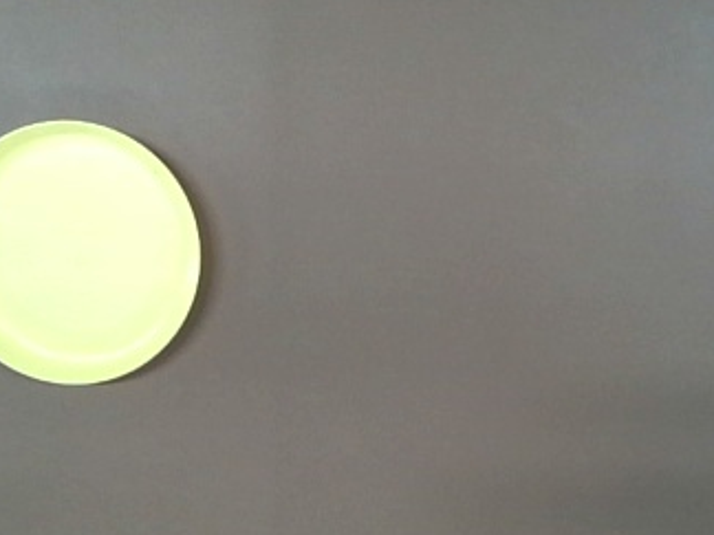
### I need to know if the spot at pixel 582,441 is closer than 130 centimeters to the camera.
yes

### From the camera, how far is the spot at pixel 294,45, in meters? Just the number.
0.595

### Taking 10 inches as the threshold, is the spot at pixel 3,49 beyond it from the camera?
yes

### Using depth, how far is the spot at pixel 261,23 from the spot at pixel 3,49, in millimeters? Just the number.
183

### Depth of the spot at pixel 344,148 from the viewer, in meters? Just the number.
0.601

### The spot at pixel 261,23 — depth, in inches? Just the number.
23.4

